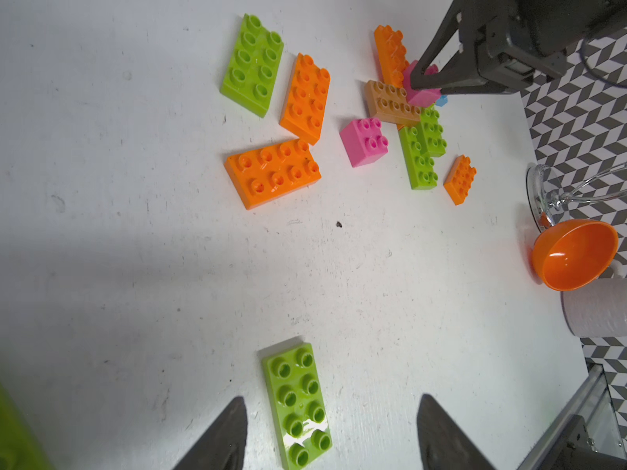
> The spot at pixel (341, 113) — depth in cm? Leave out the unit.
25.1
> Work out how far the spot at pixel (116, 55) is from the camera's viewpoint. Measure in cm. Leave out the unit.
15.8
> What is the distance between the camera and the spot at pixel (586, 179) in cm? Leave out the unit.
55.8
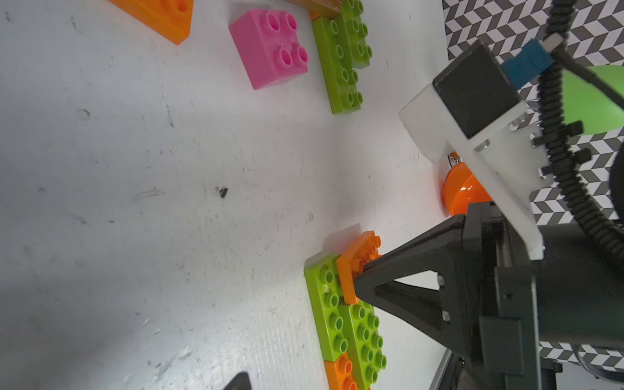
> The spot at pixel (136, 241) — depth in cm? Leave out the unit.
11.9
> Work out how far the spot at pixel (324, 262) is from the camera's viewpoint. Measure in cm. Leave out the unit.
19.5
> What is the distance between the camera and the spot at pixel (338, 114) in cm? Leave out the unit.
24.0
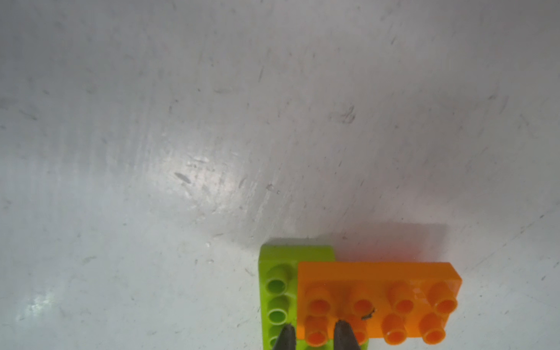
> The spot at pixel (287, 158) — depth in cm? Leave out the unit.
9.9
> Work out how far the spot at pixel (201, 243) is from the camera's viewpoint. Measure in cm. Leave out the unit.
11.2
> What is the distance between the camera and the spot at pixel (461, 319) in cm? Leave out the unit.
14.0
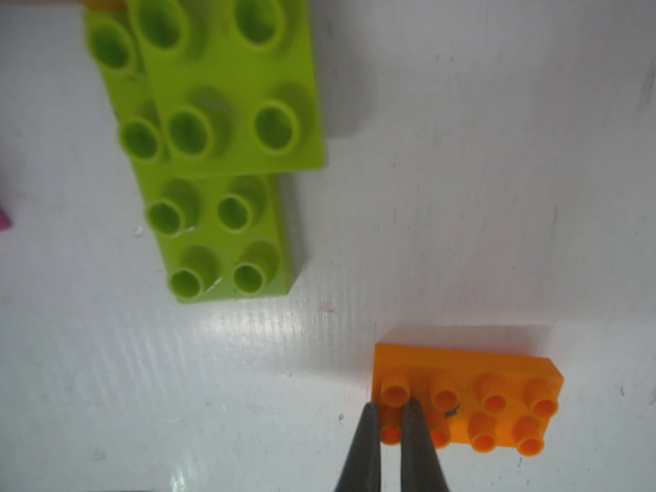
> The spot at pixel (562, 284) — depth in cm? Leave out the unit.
8.8
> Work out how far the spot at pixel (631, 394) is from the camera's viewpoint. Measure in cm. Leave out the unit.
10.3
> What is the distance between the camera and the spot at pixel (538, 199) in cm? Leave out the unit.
7.9
